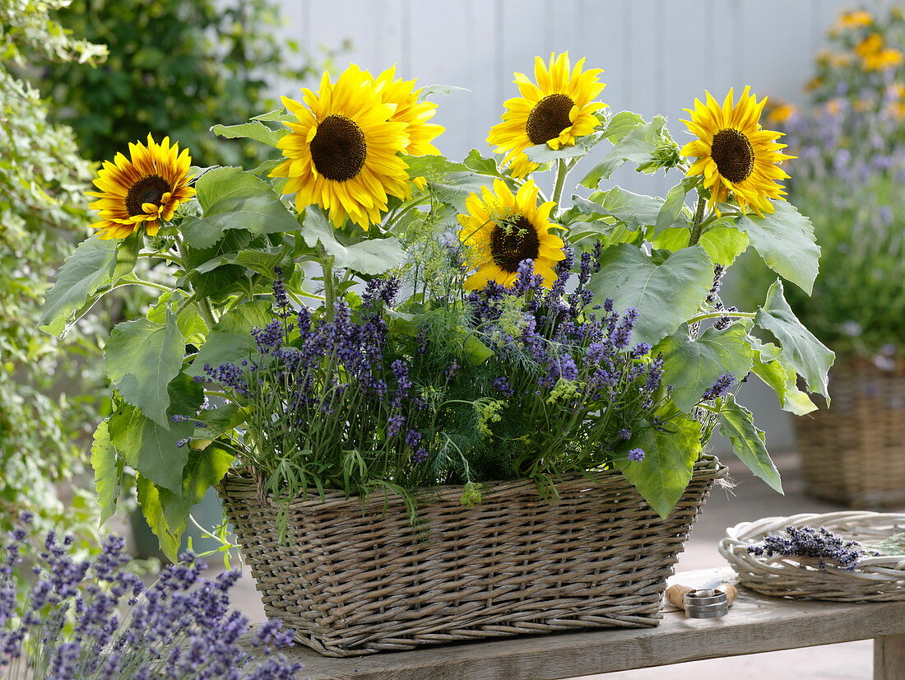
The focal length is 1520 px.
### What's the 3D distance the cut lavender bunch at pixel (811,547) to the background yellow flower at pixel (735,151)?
Straight line: 0.49 meters.

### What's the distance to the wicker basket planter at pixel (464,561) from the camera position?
1.63 meters.

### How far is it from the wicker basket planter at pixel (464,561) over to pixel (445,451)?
Somewhere around 0.13 meters.

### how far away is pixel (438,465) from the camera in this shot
Somewhere near 1.58 meters.

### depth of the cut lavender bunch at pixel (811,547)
That's 1.80 meters.

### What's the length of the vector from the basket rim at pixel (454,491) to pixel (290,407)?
They're about 0.19 meters apart.

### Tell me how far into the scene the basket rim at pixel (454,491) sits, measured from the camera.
Roughly 1.59 meters.

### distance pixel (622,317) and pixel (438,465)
0.25 meters or so.

